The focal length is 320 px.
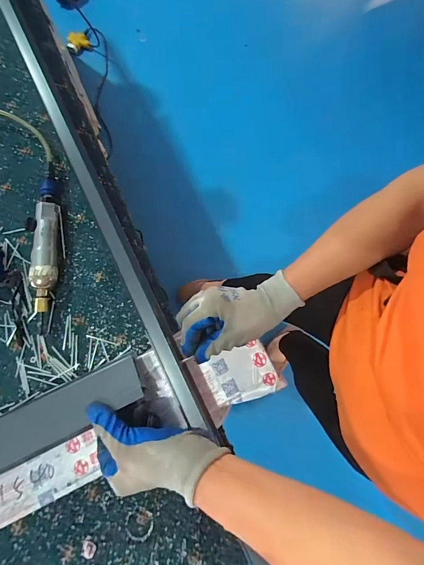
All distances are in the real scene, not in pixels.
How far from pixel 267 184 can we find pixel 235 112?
0.416 meters

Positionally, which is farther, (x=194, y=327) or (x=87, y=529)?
(x=87, y=529)

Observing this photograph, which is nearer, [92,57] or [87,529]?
[87,529]

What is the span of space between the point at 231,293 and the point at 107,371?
0.202 meters

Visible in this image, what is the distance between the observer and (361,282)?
17.08 inches

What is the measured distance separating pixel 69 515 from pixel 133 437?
0.230m

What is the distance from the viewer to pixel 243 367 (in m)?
0.484

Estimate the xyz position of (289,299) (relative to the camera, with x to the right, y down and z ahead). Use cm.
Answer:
(9.4, 1.8, 40.9)

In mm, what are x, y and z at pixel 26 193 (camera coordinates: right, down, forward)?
(-333, -161, 534)

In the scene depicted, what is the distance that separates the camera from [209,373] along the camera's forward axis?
18.46 inches

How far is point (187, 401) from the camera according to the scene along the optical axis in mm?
412

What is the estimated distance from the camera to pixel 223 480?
0.340 metres

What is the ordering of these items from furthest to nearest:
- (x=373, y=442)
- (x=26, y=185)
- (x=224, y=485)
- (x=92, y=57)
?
1. (x=92, y=57)
2. (x=26, y=185)
3. (x=373, y=442)
4. (x=224, y=485)

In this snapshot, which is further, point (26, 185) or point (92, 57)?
point (92, 57)

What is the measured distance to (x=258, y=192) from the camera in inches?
67.79

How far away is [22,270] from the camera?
0.516 metres

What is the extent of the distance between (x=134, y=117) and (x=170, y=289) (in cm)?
82.6

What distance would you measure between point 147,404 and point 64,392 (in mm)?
110

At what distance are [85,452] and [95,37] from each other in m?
1.636

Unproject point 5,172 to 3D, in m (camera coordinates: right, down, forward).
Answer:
(-0.379, -0.203, 0.538)

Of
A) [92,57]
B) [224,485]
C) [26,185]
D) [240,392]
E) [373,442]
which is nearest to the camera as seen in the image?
[224,485]

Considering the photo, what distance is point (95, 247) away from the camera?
53.3 centimetres

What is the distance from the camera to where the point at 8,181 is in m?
0.534
